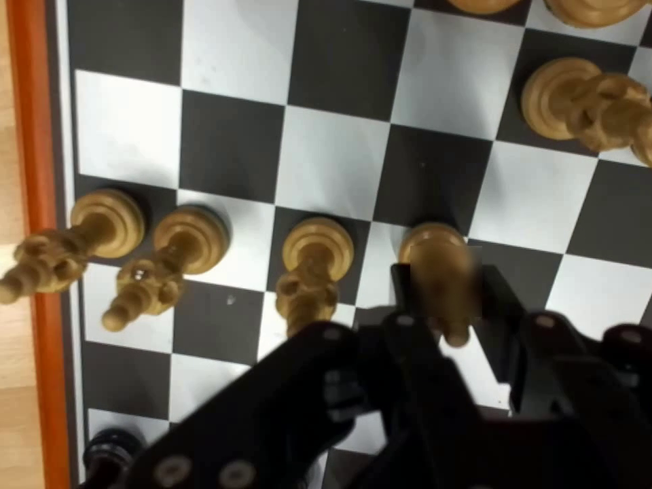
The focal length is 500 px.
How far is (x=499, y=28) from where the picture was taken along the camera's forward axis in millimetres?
171

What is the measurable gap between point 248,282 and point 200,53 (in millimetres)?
93

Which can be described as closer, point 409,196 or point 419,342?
point 419,342

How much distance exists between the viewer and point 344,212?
0.663 feet

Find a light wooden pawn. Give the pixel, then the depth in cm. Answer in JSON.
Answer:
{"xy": [438, 255], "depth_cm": 17.9}

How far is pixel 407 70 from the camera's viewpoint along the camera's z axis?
18.0cm

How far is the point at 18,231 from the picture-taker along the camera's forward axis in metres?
0.242

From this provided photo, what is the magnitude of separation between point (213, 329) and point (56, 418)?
10.8 cm

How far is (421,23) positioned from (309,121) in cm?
5.3

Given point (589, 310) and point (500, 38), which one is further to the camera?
point (589, 310)

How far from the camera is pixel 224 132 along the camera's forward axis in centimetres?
19.6

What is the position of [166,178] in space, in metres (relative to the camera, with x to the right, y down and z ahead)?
(-0.064, -0.026, 0.206)

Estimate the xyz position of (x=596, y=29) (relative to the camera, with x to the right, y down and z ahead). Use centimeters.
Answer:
(9.4, -7.5, 16.7)

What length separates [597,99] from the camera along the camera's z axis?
0.129 meters

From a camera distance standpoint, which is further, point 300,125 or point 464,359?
point 464,359

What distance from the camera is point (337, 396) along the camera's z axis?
0.116 metres

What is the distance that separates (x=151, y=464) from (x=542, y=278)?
6.69 inches

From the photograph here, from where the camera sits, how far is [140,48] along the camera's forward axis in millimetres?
188
